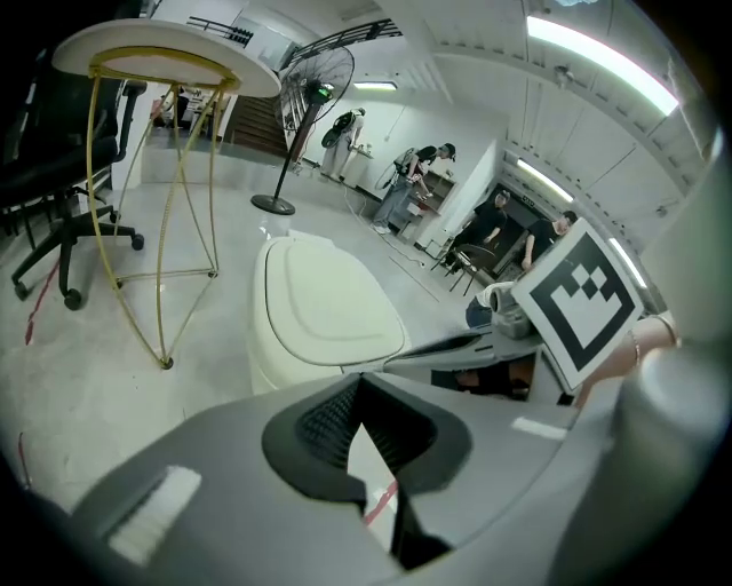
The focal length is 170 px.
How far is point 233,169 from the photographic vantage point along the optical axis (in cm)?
117.4

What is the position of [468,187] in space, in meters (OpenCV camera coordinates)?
(1.825, -1.796, 2.457)

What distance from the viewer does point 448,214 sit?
8.962ft

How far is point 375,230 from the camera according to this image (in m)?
2.440

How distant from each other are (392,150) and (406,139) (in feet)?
1.140

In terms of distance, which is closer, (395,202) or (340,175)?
(395,202)

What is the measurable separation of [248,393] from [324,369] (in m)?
0.420

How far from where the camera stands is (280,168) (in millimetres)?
1486

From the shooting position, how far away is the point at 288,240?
273 millimetres

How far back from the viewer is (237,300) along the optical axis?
57.0cm

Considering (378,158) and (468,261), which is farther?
(378,158)

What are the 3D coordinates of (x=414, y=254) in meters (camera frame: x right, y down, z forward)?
(0.773, -0.539, 2.499)

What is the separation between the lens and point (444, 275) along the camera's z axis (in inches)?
99.57

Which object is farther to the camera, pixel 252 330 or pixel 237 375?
pixel 237 375

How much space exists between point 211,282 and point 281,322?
0.663 meters

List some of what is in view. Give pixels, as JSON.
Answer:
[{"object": "standing fan", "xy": [303, 110]}, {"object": "office chair", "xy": [57, 182]}]

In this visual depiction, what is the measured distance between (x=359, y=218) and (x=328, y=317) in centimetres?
267.1

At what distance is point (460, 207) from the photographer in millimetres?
2872
